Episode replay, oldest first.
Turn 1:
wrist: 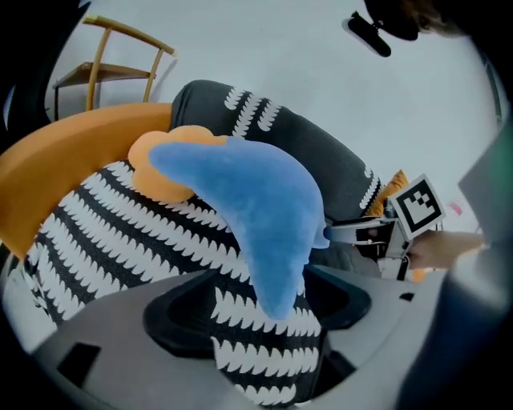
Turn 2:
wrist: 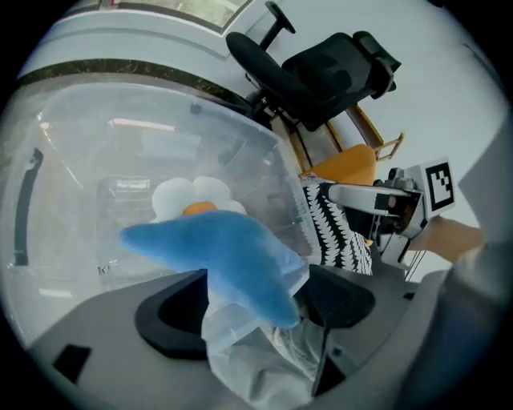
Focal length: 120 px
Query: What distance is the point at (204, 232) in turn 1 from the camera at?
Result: approximately 173 millimetres
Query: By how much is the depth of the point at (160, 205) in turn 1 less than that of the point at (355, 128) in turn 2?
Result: 567 millimetres
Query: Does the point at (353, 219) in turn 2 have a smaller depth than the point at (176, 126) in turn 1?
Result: yes
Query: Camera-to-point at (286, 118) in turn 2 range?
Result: approximately 972 millimetres
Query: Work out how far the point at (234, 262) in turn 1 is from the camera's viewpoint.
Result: approximately 156 millimetres
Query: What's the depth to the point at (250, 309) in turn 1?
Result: approximately 123 millimetres
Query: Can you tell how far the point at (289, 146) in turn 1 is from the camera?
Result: approximately 356 millimetres
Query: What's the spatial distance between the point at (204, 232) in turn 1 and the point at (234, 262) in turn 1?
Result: approximately 63 millimetres
